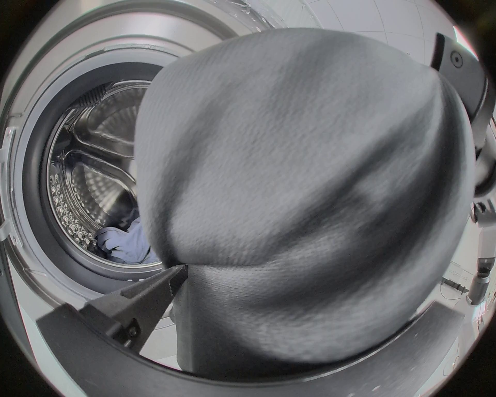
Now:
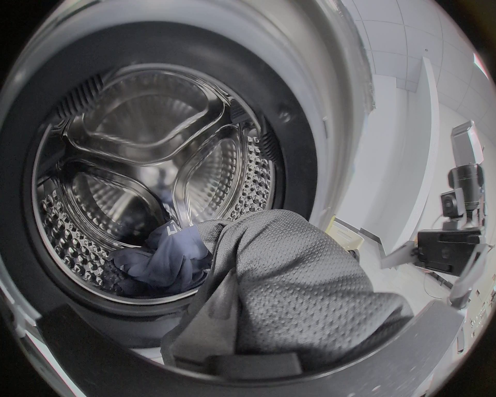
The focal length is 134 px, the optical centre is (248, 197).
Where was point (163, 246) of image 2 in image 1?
[140, 227]
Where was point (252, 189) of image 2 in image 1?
hidden
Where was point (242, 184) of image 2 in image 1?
hidden
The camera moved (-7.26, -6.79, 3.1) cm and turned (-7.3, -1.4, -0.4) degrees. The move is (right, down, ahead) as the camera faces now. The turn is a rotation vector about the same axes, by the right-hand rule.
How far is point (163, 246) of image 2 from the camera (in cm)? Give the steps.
In image 1: (140, 227)
Lens distortion: too large to triangulate
Depth by eye ≈ 24.3 cm
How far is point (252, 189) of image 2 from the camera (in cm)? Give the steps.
In image 1: hidden, so can't triangulate
Depth by eye ≈ 41.6 cm
